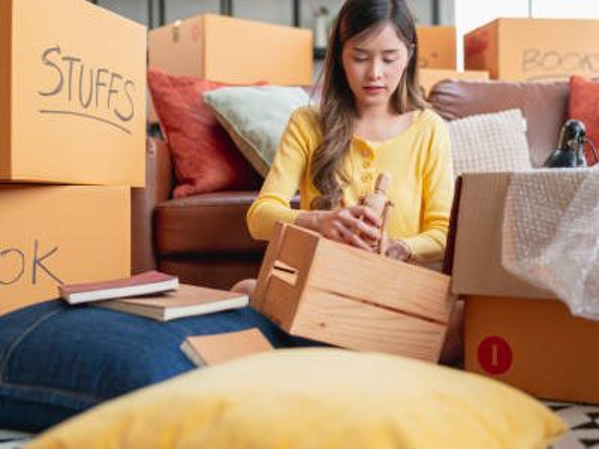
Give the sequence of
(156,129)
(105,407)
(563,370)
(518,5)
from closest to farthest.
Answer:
(105,407) < (563,370) < (156,129) < (518,5)

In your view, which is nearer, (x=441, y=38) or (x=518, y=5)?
(x=441, y=38)

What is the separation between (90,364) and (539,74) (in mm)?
2517

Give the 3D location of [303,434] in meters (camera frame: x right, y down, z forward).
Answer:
(0.00, 0.17, 0.75)

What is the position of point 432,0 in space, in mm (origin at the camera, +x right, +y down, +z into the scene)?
(765, -1294, 5367)

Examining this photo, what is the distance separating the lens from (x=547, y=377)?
1.26 metres

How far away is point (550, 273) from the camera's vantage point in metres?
1.12

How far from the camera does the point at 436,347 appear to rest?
1.33 meters

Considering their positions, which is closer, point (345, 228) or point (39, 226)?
point (345, 228)

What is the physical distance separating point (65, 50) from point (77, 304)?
0.55 m

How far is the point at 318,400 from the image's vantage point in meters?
0.79

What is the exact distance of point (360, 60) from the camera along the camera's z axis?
169 cm

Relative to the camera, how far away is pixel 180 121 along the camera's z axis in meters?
2.33

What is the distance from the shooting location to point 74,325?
4.13ft

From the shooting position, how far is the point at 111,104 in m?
1.86

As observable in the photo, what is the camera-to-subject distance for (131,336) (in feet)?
3.96

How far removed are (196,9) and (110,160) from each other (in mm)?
3854

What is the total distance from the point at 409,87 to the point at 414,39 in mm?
101

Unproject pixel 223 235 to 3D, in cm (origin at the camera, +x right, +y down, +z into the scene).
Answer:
(-17, 2, 210)

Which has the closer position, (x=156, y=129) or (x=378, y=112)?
(x=378, y=112)

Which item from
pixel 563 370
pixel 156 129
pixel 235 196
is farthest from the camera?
pixel 156 129

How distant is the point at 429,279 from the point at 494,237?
0.12 metres

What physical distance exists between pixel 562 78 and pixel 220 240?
1.70 meters
